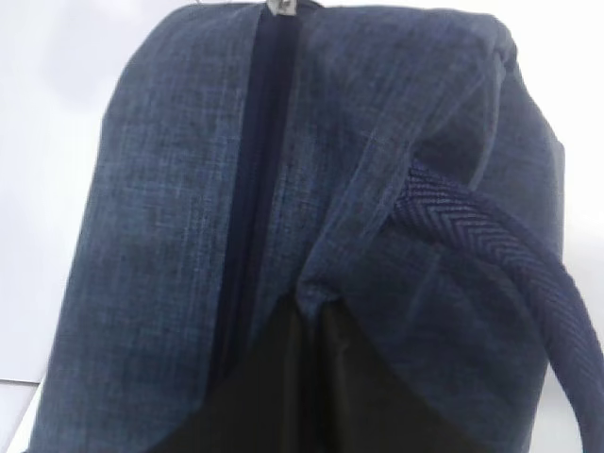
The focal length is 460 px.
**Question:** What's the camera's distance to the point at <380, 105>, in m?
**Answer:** 0.113 metres.

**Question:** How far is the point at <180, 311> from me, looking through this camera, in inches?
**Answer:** 4.2 inches.

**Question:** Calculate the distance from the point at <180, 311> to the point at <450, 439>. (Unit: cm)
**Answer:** 6.5 centimetres.

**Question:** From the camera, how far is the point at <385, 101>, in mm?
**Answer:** 113 millimetres.

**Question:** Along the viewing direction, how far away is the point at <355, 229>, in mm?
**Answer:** 110 millimetres.

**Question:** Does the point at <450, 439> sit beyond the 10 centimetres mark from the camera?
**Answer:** No.

